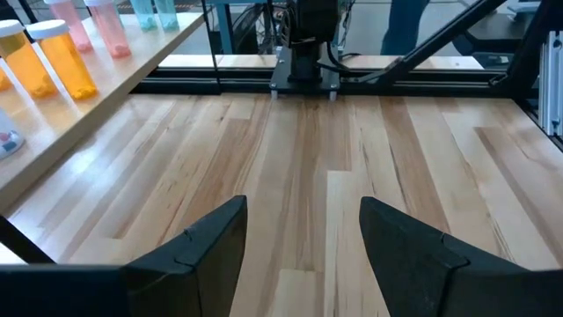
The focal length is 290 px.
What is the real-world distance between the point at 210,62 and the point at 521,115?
607mm

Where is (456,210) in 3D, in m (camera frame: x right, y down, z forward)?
(0.203, 0.057, 0.331)

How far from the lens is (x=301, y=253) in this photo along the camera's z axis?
0.985 ft

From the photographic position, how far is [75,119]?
0.24 meters

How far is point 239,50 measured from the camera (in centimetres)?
180.9

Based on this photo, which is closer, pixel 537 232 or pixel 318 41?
pixel 537 232

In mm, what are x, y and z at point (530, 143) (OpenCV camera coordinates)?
(359, -25, 410)

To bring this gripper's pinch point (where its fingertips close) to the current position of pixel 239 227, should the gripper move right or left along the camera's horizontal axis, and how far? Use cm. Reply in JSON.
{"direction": "left", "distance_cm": 2.4}

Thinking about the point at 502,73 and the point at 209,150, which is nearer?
the point at 209,150

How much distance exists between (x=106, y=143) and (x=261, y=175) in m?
0.27

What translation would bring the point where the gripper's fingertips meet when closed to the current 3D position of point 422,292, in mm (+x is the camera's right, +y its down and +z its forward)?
(24, 13, -41)

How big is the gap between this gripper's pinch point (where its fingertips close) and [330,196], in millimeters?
253

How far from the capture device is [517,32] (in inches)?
68.92

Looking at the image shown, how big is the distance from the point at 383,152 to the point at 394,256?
13.95 inches

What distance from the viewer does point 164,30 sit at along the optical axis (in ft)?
1.34

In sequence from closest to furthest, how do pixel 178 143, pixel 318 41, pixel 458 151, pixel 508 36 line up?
pixel 458 151
pixel 178 143
pixel 318 41
pixel 508 36

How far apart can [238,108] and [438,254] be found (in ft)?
1.61

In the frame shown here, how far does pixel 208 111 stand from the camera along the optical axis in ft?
1.72

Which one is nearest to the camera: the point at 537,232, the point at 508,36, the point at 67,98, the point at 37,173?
the point at 37,173

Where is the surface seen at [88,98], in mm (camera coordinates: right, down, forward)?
(-182, -59, 263)

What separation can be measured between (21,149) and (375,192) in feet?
1.14

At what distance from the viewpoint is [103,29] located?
1.042 feet

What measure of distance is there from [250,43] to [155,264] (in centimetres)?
226.6

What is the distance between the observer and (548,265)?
0.28 m

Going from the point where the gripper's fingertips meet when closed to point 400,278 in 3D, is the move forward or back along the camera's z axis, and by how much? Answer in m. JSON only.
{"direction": "back", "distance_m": 0.032}

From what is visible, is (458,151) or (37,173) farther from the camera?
(458,151)

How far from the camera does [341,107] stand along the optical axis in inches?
20.03
